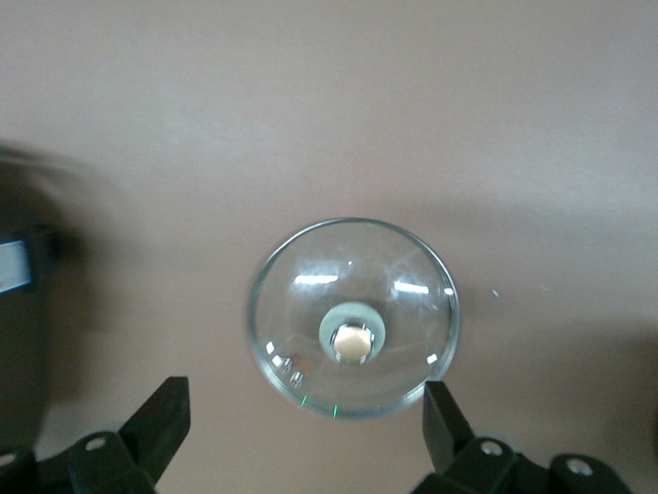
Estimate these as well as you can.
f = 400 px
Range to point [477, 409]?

0.478 m

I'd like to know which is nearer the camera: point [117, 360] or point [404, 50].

Point [404, 50]

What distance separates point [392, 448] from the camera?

0.491 m

